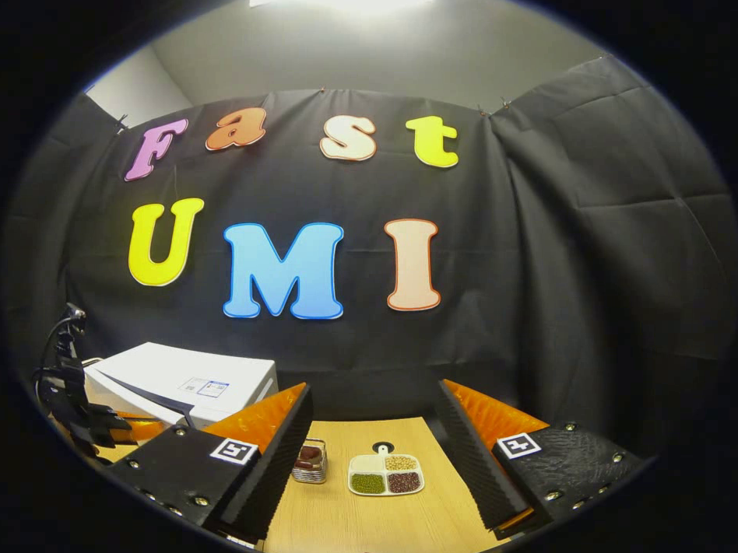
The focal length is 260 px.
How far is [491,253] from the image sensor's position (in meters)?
0.726

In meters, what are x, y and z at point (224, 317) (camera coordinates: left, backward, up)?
(0.402, -0.601, -0.128)

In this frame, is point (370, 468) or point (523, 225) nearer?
point (370, 468)

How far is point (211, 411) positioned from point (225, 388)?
0.093 metres

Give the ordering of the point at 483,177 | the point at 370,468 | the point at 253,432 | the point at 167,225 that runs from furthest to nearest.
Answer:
1. the point at 483,177
2. the point at 167,225
3. the point at 370,468
4. the point at 253,432

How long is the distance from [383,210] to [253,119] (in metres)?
0.604

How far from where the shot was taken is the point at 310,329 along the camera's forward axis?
0.648m

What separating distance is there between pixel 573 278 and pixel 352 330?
0.658 m

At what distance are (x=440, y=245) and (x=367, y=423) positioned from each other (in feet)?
2.073

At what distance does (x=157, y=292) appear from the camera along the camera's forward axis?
548 mm

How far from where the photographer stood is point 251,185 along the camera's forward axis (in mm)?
630

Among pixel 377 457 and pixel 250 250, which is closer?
pixel 377 457

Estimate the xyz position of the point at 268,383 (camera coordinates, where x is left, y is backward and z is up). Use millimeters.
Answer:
(221, -471, -266)

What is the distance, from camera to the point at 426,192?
2.413 ft

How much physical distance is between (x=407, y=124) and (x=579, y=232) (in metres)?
0.701

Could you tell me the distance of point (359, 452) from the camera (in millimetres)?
447

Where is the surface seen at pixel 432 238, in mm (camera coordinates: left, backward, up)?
(-192, -729, 132)

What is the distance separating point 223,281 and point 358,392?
1.717 ft

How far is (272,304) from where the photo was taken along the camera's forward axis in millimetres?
633

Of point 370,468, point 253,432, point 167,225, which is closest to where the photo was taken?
point 253,432

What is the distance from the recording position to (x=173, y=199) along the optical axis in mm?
567

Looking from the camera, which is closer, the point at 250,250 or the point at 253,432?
the point at 253,432

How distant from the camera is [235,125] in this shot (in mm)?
614
